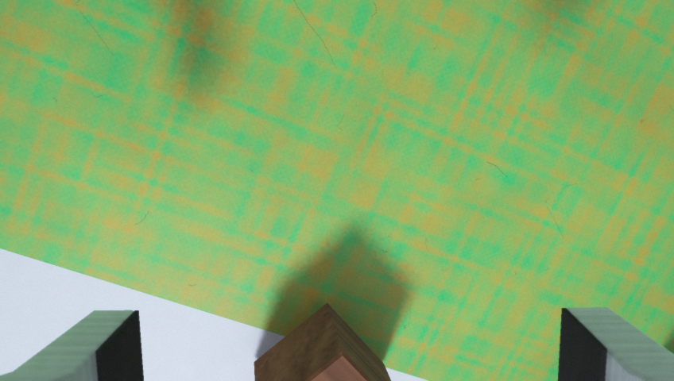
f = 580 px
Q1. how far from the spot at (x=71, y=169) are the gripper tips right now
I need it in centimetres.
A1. 10.0cm.

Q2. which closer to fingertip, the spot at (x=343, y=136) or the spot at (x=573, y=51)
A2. The spot at (x=343, y=136).

